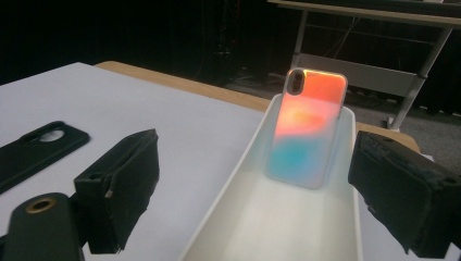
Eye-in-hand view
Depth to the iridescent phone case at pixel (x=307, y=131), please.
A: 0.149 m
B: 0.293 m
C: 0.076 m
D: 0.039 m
B
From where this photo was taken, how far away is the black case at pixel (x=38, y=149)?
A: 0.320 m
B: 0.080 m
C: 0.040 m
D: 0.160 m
A
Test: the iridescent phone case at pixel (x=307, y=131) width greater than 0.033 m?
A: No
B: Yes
B
